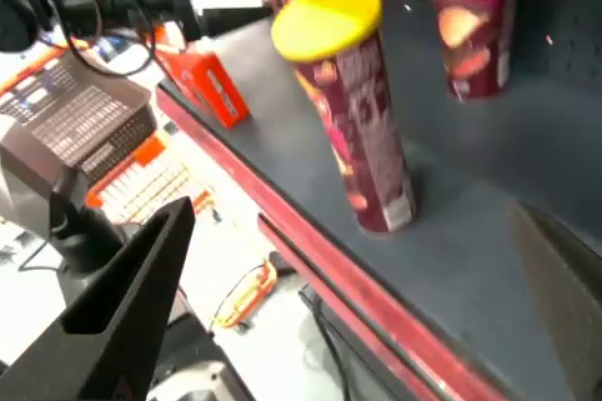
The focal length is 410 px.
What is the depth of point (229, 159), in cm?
54.8
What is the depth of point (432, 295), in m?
0.34
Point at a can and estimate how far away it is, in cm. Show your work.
Pixel: (473, 20)
Opposite edges: (444, 49), (510, 49)
Apparent size = 510 - 444 = 66 px
True size ≈ 6.5 cm
Depth = focal length * true size / apparent size = 410 * 6.5 / 66 = 40.4 cm
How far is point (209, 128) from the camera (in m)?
0.59
